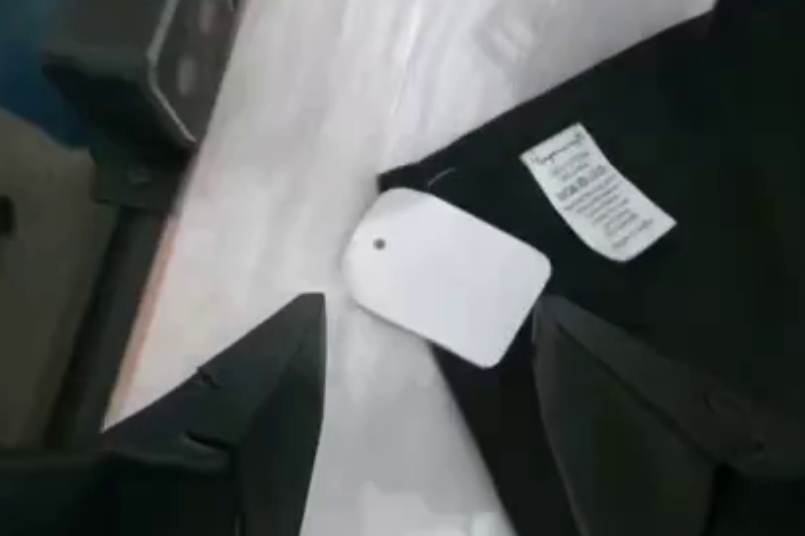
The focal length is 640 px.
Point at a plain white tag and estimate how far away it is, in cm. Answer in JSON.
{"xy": [442, 272], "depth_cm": 18.8}
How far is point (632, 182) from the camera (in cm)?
20.1
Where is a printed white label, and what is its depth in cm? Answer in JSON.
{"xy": [600, 192], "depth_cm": 19.9}
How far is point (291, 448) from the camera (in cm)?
7.7
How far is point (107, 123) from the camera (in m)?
0.160
